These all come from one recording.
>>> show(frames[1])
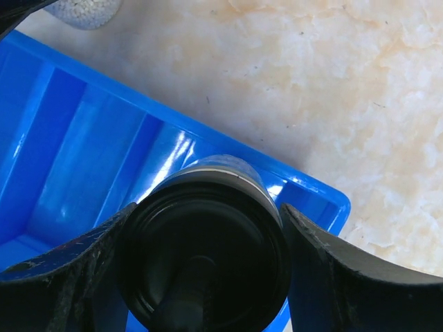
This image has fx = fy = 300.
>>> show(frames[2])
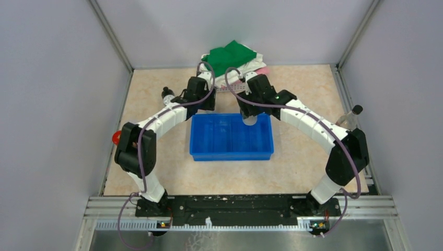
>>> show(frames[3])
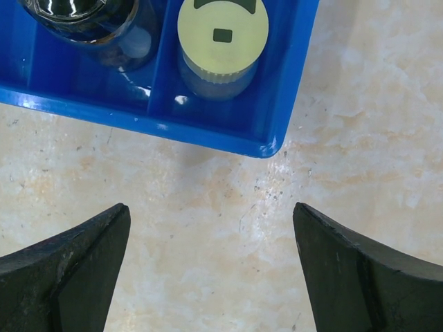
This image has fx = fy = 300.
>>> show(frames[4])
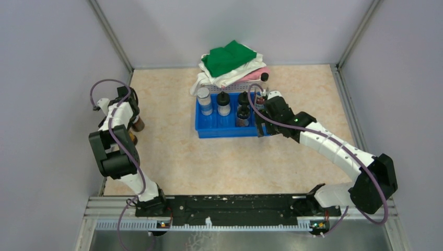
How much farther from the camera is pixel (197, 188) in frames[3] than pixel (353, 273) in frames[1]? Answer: 21.3 cm
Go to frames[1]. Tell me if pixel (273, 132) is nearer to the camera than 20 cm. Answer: No
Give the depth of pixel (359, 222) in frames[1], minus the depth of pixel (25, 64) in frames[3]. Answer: 5.7 cm
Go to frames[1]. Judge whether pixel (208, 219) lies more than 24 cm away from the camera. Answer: No
